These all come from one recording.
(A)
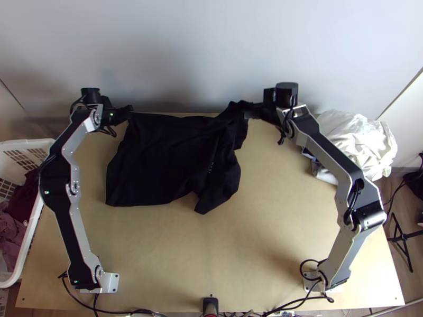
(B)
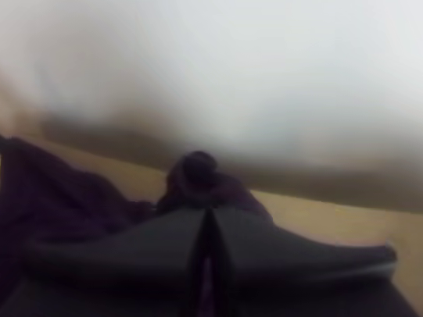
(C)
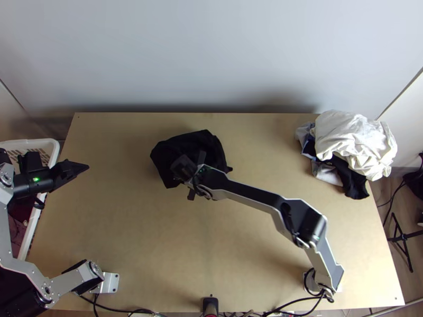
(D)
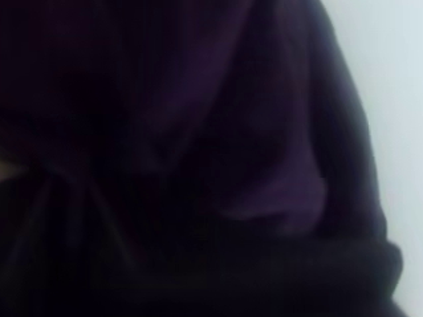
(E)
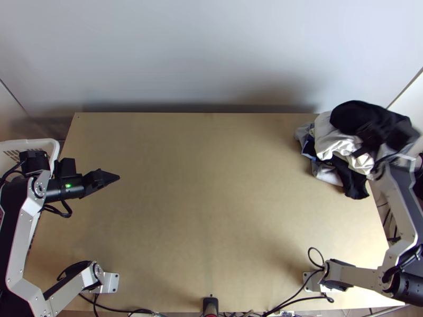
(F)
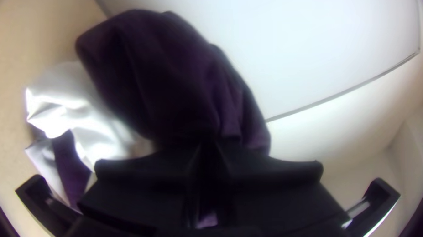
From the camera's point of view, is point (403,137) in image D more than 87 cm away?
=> nope
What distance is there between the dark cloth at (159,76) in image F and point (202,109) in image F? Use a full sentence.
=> The 3D distance between the dark cloth at (159,76) in image F and point (202,109) in image F comes to 4.1 cm.
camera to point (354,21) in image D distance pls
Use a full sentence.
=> By my estimate, point (354,21) in image D is 46.2 cm from the camera.
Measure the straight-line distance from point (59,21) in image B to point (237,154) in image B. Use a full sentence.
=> From point (59,21) in image B to point (237,154) in image B it is 41.9 cm.
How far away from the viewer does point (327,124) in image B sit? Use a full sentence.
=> The camera sees point (327,124) in image B at a depth of 37.0 cm.
